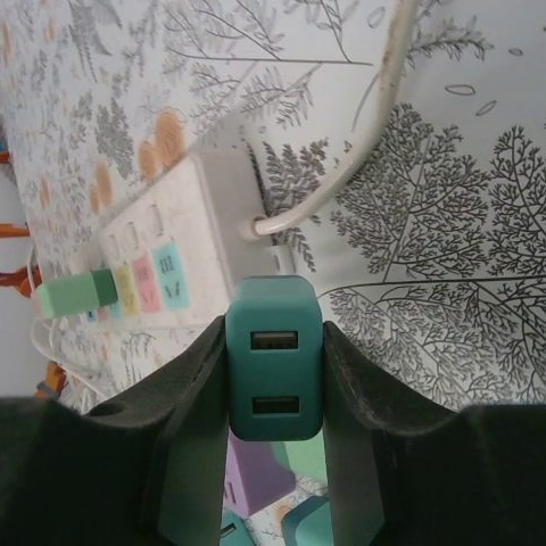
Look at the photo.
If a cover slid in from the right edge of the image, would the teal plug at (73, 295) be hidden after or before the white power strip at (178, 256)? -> After
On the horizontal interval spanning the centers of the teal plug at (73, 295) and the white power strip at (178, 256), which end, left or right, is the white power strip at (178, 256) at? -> Right
